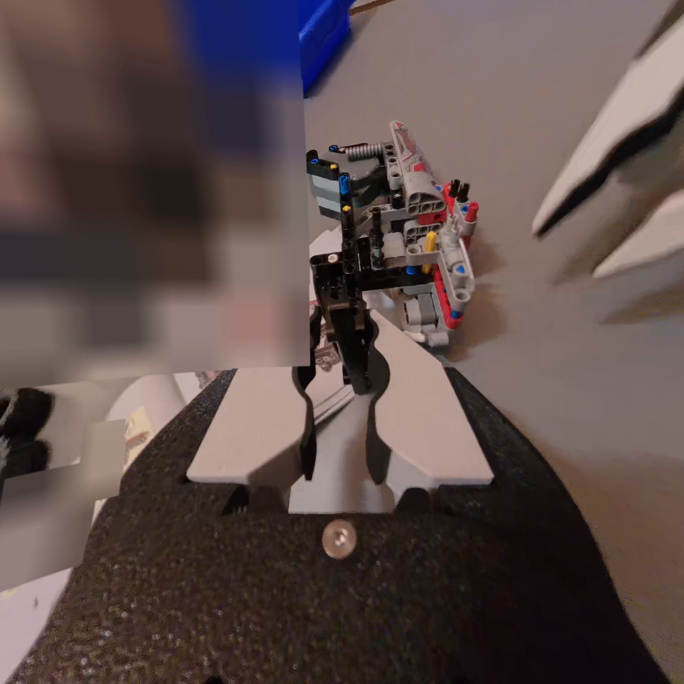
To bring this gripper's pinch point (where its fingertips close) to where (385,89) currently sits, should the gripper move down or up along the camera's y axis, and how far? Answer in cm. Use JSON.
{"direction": "up", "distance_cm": 27.6}

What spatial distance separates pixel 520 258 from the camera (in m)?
0.183

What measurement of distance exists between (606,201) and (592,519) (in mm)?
185

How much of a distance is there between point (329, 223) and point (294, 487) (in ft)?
0.702

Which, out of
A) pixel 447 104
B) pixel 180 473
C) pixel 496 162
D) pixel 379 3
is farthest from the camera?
pixel 379 3

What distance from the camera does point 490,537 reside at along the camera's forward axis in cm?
5.1

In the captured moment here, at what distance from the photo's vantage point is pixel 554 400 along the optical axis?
0.469 feet

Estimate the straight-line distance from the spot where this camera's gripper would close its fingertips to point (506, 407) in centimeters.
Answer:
9.8

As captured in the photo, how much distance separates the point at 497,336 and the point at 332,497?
0.130 meters

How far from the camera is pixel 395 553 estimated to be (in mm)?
48

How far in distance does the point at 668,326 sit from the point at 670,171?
0.104m

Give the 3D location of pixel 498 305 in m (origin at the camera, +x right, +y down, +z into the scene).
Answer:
(0.095, -0.022, 0.174)

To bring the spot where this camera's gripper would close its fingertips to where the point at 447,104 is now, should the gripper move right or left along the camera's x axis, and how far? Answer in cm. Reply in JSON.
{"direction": "right", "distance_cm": 10.3}

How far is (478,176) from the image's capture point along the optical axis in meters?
0.225

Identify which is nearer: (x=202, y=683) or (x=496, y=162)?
(x=202, y=683)

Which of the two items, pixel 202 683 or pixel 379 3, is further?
pixel 379 3

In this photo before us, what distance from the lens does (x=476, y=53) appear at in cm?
30.1

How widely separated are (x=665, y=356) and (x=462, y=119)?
249 millimetres

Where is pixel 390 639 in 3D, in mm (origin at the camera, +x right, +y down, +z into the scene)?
(7, 41, 40)

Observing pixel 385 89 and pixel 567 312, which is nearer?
pixel 567 312

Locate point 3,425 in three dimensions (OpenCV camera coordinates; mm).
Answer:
(-284, 70, 241)

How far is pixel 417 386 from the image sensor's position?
0.089 meters

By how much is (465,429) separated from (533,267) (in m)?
0.150

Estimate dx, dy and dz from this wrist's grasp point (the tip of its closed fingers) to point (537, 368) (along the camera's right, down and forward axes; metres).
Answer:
(0.103, 0.028, -0.001)

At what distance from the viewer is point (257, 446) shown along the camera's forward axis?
0.230 ft

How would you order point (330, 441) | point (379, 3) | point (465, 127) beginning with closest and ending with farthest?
point (330, 441), point (465, 127), point (379, 3)

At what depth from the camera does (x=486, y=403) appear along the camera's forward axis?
0.272ft
